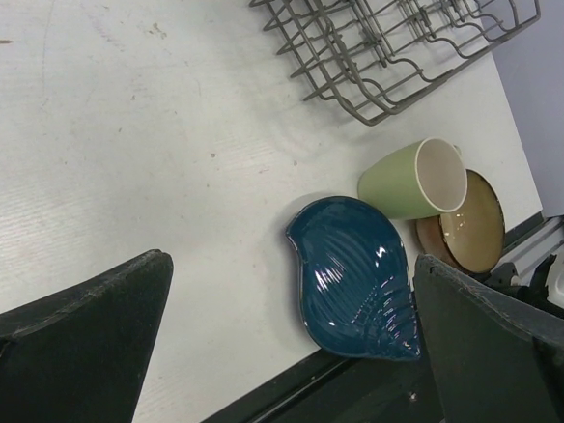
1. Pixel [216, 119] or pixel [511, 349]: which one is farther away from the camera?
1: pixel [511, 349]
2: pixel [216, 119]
2: pixel [216, 119]
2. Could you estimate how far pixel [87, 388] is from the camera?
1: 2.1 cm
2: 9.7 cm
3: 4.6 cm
2: 9.7 cm
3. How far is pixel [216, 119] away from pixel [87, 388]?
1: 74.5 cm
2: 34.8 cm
2: 34.8 cm
